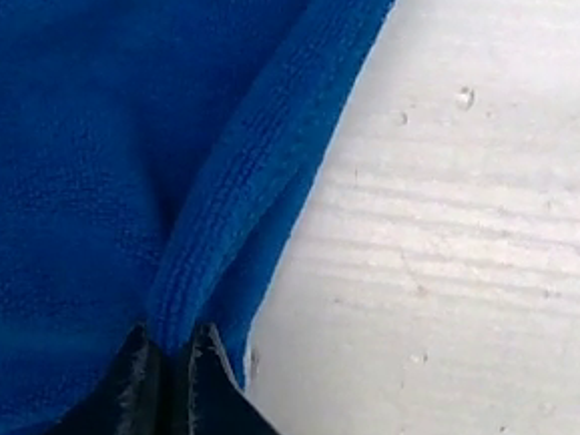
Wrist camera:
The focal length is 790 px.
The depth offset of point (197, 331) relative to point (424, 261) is -2.6 cm.
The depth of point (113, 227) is 15.3 cm.
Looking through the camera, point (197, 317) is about 15.3 cm away.
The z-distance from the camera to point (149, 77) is 15.7 cm.
